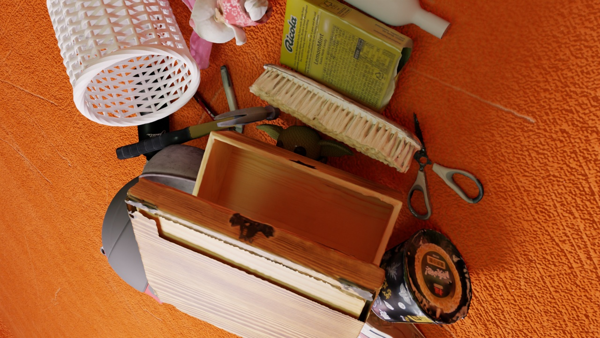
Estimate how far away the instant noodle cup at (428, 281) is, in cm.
64.9
